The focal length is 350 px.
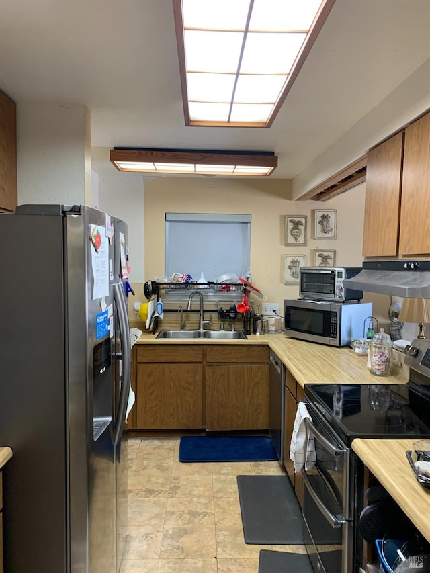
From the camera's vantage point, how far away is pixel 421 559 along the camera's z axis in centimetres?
101

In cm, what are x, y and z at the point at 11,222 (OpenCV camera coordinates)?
(-67, -21, 117)

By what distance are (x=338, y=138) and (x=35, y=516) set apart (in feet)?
8.49

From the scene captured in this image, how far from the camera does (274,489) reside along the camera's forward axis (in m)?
2.38

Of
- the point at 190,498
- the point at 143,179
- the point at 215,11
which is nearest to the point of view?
the point at 215,11

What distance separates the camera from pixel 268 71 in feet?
4.82

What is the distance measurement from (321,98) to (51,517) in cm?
218

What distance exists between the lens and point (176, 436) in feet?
10.2

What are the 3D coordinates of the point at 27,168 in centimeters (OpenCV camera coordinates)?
(-104, -66, 197)

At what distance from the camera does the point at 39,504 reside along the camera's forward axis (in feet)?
4.02

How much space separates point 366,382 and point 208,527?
123 centimetres

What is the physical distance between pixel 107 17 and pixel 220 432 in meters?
2.96

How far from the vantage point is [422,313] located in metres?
2.14

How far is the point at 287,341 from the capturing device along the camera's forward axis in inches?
117

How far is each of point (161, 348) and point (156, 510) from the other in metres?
1.21

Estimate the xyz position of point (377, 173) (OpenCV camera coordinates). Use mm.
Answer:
(876, -609, 1908)

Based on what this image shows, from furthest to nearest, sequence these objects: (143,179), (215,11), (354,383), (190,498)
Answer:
(143,179) → (190,498) → (354,383) → (215,11)

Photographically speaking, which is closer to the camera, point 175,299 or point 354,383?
point 354,383

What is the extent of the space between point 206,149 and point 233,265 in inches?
51.4

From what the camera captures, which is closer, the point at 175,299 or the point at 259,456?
the point at 259,456

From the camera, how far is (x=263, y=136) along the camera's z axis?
2.38 metres

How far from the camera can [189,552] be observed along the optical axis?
187cm

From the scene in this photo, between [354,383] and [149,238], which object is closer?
[354,383]
